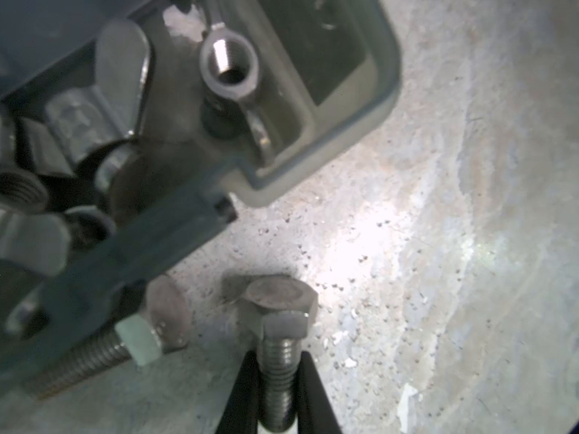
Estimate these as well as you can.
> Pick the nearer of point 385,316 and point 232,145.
Point 385,316 and point 232,145 differ in depth, and the closer of them is point 232,145.
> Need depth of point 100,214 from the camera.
From where the picture was taken, point 100,214 is about 6.2cm away.
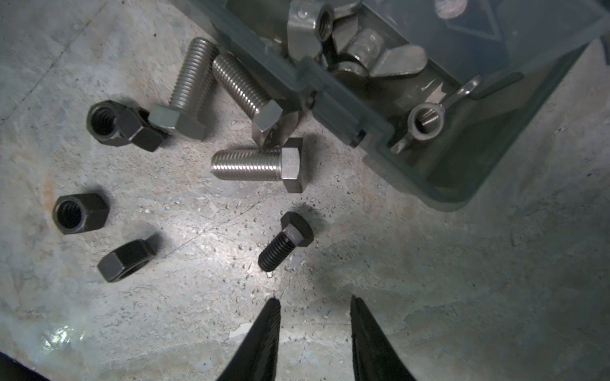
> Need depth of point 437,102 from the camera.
From where the picture was taken, point 437,102 is about 11.6cm away.
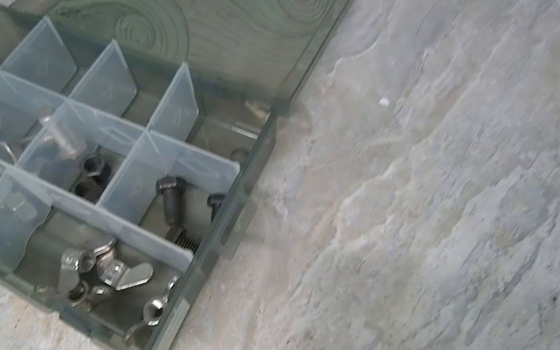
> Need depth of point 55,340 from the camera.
From where the picture was taken, point 55,340 is about 24.2cm away.
